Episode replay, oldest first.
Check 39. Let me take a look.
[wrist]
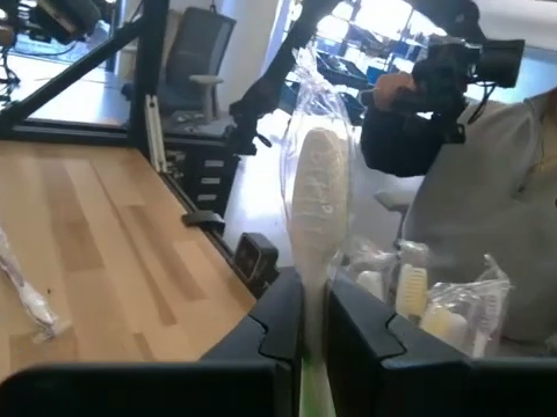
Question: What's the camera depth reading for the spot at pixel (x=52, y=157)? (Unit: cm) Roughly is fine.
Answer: Approximately 61 cm.

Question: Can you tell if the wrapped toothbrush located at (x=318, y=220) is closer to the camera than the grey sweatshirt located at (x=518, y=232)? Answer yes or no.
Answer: Yes.

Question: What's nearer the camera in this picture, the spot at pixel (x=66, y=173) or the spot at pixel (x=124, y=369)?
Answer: The spot at pixel (x=124, y=369).

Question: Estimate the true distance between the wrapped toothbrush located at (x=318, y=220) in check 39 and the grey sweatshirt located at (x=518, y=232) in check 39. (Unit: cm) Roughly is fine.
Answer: Approximately 81 cm.

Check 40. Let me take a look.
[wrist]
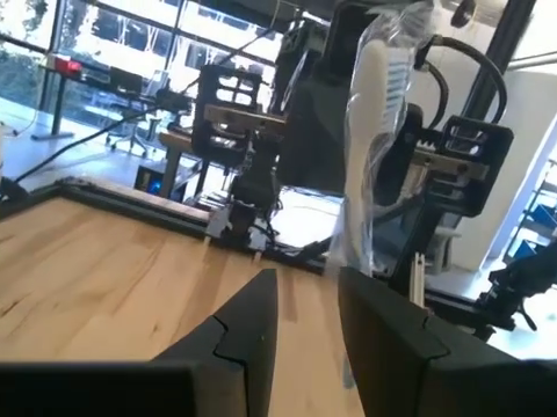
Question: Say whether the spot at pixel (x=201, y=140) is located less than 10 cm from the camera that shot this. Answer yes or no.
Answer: No.

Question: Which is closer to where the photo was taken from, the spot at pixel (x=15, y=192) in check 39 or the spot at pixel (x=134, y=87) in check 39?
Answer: The spot at pixel (x=15, y=192) in check 39.

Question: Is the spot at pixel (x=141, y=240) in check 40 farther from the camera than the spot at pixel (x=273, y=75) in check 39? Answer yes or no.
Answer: No.

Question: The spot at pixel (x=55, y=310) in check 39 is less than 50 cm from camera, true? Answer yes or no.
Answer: Yes.

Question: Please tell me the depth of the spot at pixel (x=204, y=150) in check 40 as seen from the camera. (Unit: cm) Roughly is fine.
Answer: Approximately 24 cm.

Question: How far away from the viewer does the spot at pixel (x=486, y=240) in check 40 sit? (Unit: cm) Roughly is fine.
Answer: Approximately 412 cm.

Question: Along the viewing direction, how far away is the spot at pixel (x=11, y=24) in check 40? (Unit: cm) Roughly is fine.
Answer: Approximately 414 cm.

